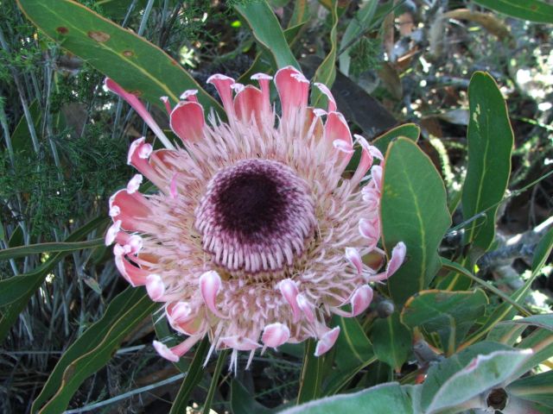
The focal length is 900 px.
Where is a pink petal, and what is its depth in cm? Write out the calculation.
Pixel: (138, 110)
Edge pixels: (107, 78), (174, 148)
Size in pixels = √((174 − 107)² + (148 − 78)²) = 97 px
True size ≈ 4.0 cm
Distance from the camera = focal length × true size ÷ size in pixels = 900 × 4.0 ÷ 97 = 37.1 cm
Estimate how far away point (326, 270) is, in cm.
35.5
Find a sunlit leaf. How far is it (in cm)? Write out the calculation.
Pixel: (413, 216)
Edge pixels: (408, 139), (415, 292)
Size in pixels = √((415 − 408)² + (292 − 139)²) = 153 px
True size ≈ 5.6 cm
Distance from the camera = focal length × true size ÷ size in pixels = 900 × 5.6 ÷ 153 = 32.9 cm
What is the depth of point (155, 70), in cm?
38.5
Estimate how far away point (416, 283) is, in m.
0.348
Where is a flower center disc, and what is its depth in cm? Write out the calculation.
Pixel: (256, 216)
Edge pixels: (202, 243), (309, 190)
Size in pixels = √((309 − 202)² + (243 − 190)²) = 119 px
True size ≈ 4.7 cm
Distance from the camera = focal length × true size ÷ size in pixels = 900 × 4.7 ÷ 119 = 35.5 cm
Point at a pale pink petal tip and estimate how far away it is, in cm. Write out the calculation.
Pixel: (211, 290)
Edge pixels: (208, 272), (214, 314)
Size in pixels = √((214 − 208)² + (314 − 272)²) = 42 px
True size ≈ 1.6 cm
Distance from the camera = focal length × true size ÷ size in pixels = 900 × 1.6 ÷ 42 = 34.3 cm
